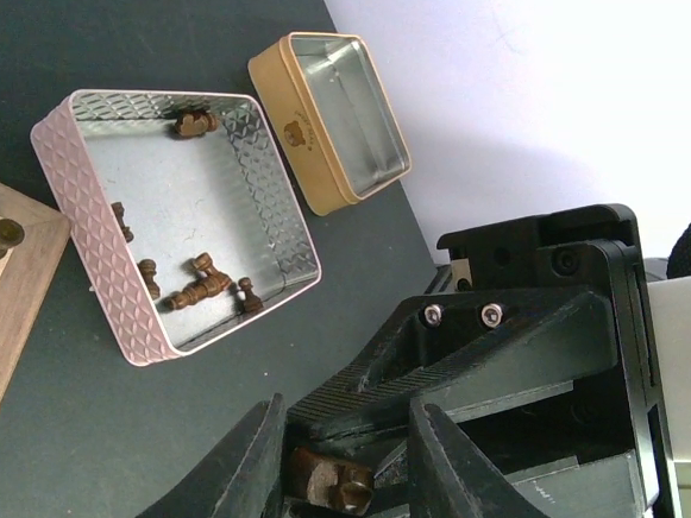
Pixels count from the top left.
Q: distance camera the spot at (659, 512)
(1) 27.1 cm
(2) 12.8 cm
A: (2)
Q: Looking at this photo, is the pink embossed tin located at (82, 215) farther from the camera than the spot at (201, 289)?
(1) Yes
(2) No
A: (2)
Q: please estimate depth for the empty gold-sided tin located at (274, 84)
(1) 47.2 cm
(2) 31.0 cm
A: (1)
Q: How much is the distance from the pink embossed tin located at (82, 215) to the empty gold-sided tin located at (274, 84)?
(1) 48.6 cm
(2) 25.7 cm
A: (2)
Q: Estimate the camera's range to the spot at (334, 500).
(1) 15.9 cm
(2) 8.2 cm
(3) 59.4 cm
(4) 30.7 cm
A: (2)
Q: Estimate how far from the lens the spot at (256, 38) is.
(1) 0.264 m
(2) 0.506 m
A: (2)
